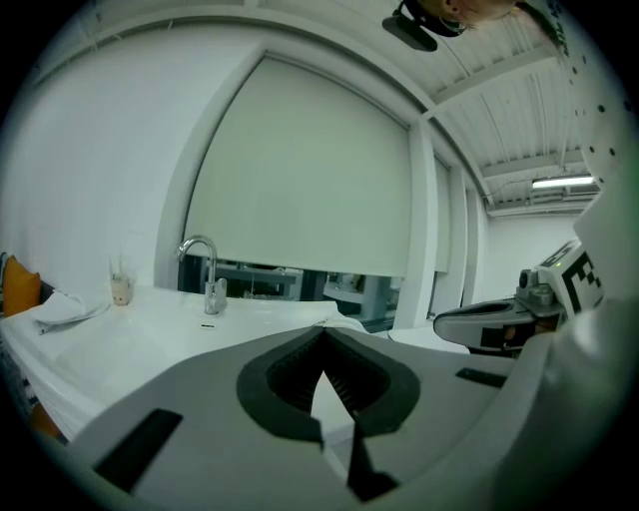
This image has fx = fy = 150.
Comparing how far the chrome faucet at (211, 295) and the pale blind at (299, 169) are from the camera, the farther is the pale blind.
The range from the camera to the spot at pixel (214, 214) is 0.54 meters.
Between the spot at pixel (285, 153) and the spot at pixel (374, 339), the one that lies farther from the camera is the spot at pixel (285, 153).
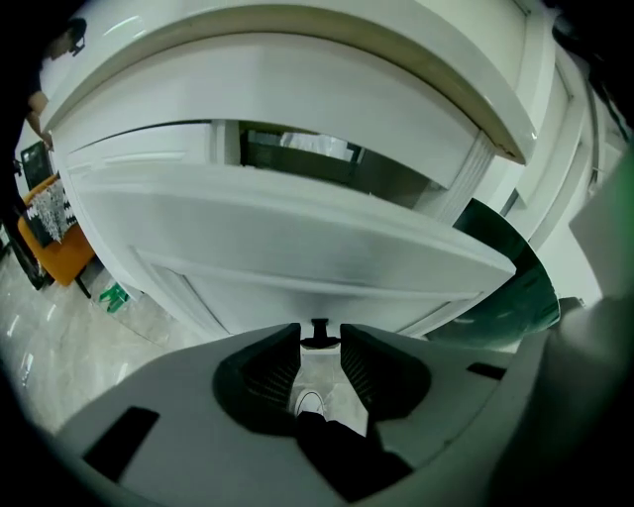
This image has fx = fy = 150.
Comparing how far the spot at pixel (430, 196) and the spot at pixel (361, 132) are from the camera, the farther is the spot at pixel (430, 196).
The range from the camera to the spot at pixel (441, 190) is 0.15 meters.
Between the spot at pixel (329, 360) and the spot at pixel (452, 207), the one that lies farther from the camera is the spot at pixel (329, 360).
